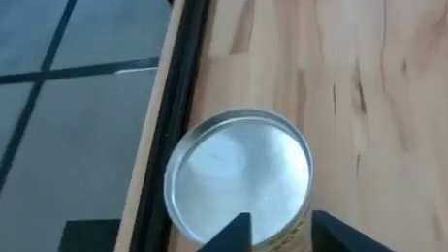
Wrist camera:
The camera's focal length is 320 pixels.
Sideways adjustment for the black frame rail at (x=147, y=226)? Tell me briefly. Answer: 88 mm to the left, approximately.
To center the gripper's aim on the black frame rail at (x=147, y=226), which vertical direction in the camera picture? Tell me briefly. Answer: Move the hand down.
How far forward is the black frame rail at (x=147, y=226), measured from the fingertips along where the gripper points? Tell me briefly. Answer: Around 110 mm to go.
